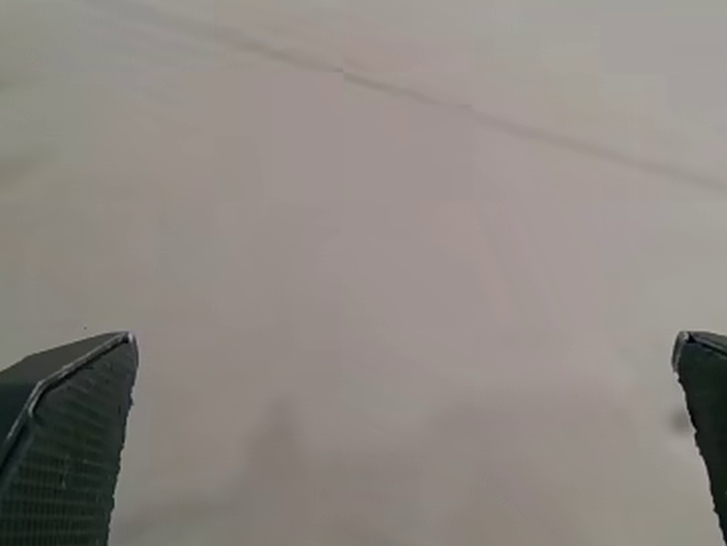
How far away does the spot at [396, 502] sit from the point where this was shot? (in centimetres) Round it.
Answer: 16 centimetres
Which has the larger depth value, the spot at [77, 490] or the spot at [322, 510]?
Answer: The spot at [322, 510]
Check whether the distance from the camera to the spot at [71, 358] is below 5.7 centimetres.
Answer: No
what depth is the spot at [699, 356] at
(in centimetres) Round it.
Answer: 10 centimetres
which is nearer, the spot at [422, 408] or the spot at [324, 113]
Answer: The spot at [422, 408]
